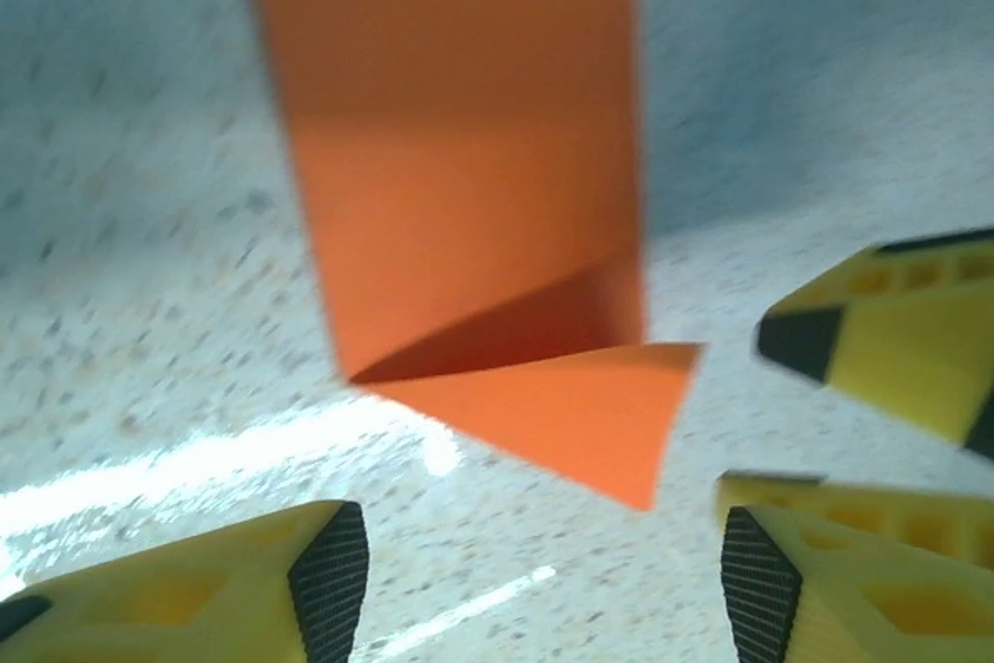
**Question:** What's the remaining forward stroke to the orange paper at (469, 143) in mm? Just the number.
**Answer:** 89

**Question:** Does the orange paper lie left or right of the jaws?
**Answer:** left

**Question:** up/down in my cam frame to face the orange paper
**Answer:** up

